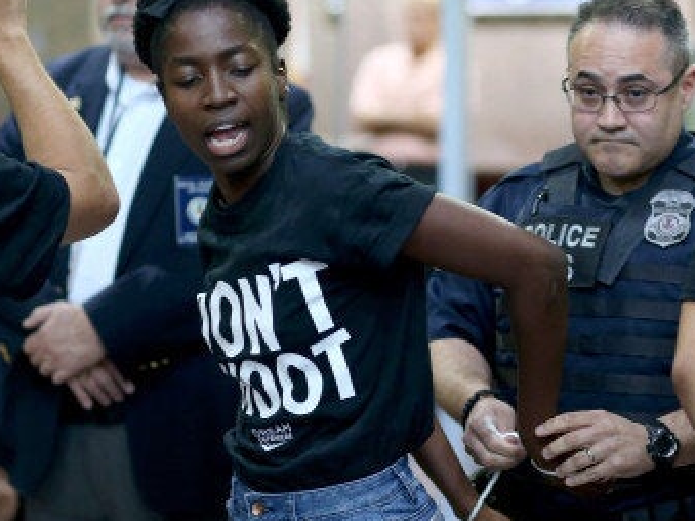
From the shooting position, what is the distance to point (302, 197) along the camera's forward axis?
2.79m

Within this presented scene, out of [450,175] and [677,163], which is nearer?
[677,163]

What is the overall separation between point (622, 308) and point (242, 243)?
2.32 ft

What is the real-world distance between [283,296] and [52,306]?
108 centimetres

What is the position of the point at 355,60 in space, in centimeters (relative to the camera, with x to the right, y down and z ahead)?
(4, -101, 872)

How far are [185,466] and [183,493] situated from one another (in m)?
0.06

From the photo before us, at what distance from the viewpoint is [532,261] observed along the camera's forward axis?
2768 millimetres

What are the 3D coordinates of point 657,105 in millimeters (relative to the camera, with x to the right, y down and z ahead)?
(565, -282, 3132)

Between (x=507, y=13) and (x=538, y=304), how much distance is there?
5.72 m

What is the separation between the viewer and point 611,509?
3.07 meters

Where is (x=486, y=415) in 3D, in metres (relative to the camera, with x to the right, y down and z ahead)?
(0.25, 0.28, 3.06)

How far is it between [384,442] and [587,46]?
0.87 metres

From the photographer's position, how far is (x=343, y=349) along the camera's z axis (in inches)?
109

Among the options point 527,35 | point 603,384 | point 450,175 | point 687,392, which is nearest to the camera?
point 687,392

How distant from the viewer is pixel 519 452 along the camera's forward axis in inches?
118

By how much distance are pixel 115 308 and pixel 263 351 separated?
89 cm

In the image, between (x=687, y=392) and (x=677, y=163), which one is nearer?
(x=687, y=392)

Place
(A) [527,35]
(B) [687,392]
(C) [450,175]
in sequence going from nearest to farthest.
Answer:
(B) [687,392] → (C) [450,175] → (A) [527,35]

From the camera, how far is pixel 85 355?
11.9 feet

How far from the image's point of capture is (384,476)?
9.18ft

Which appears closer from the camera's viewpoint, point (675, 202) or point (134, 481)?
point (675, 202)

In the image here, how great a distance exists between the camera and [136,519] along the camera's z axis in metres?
3.72

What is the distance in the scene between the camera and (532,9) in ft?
27.0
